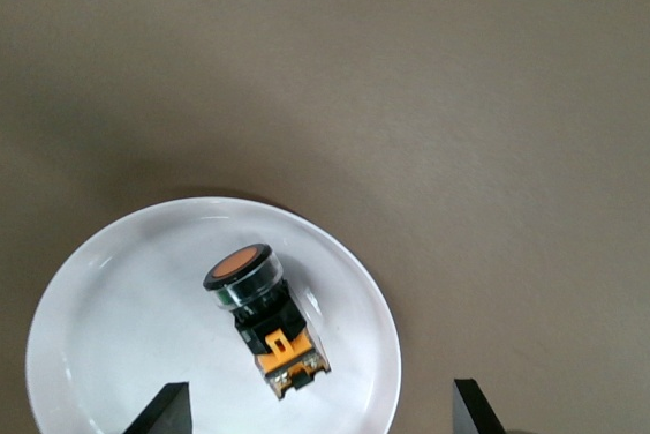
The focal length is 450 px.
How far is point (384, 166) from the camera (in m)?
0.228
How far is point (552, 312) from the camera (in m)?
0.250
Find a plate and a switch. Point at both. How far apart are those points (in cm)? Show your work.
Plate: pixel (118, 316), depth ~ 23.0 cm
Switch: pixel (261, 316), depth ~ 20.1 cm
Offset across the image ~ 8.1 cm
Depth offset = 23.0 - 20.1 = 2.9 cm
Straight-line distance = sqrt(offset across the image**2 + depth offset**2) = sqrt(8.1**2 + 2.9**2) = 8.6 cm
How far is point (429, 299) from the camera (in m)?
0.243
